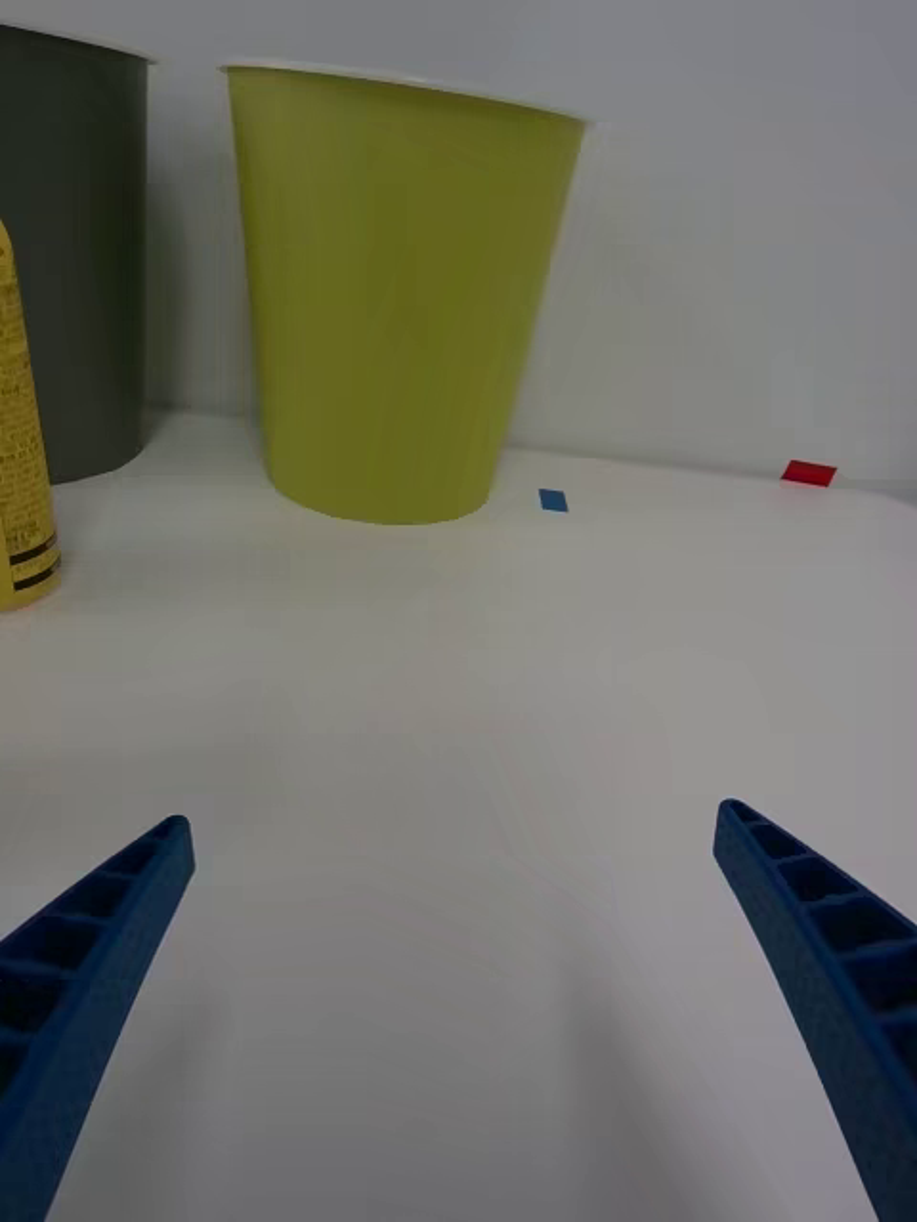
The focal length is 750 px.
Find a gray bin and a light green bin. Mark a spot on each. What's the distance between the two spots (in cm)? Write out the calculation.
Gray bin: at (71, 138), depth ~ 36.9 cm
Light green bin: at (396, 281), depth ~ 38.9 cm
Offset in the image plane ~ 17.2 cm
Depth offset = 38.9 - 36.9 = 2.0 cm
Total distance = sqrt(offset in the image plane**2 + depth offset**2) = sqrt(17.2**2 + 2.0**2) = 17.3 cm
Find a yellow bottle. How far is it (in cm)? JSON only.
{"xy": [29, 558], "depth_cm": 33.6}
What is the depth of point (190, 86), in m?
0.490
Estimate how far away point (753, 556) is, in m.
0.506
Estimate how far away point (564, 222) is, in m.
0.541
